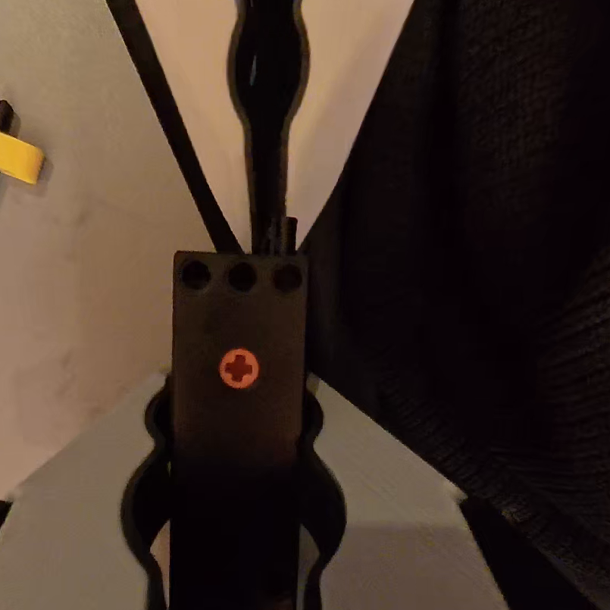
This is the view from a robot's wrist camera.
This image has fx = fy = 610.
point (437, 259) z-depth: 23.8 centimeters.
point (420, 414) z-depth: 25.1 centimeters.
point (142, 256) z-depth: 16.2 centimeters.
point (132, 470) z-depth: 9.3 centimeters.
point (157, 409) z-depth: 11.3 centimeters.
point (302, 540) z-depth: 16.7 centimeters.
